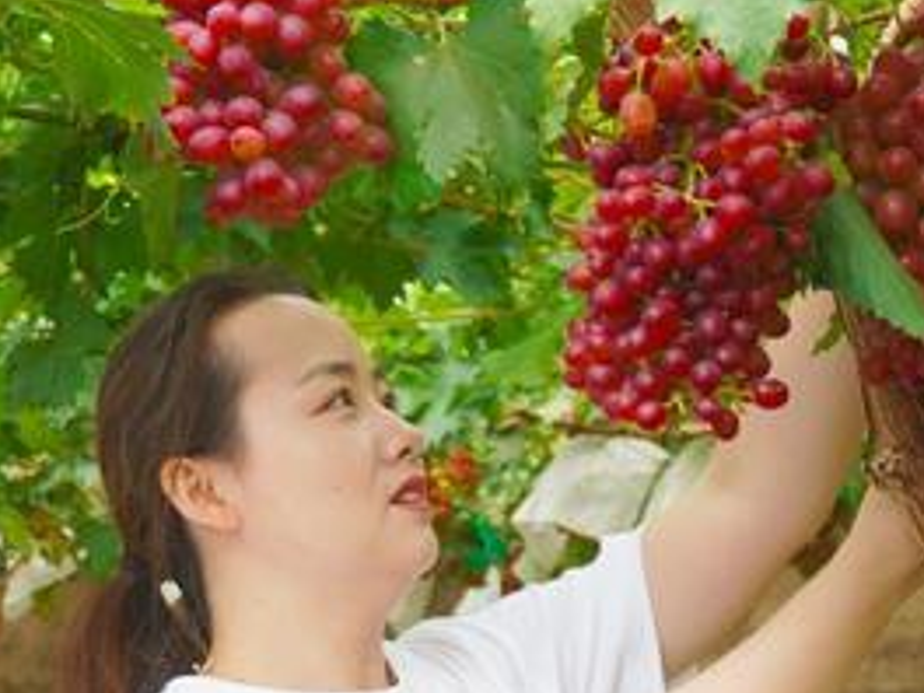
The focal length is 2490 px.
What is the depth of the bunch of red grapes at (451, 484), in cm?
637.5
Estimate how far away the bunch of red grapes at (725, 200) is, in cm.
163.0
